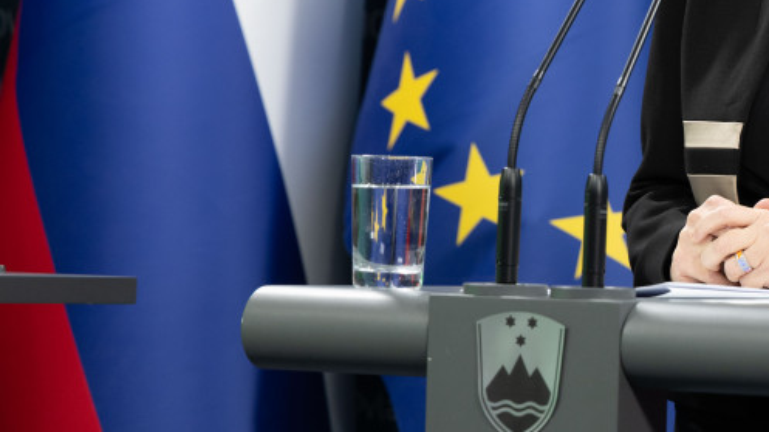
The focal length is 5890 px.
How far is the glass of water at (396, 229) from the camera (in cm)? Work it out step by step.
Edges: (391, 155), (387, 287)
Real size ≈ 10.4 cm
Size in the image = √((391 - 387)² + (287 - 155)²) = 132 px
Depth = focal length · real size / size in the image = 5890 · 10.4 / 132 = 464.1 cm
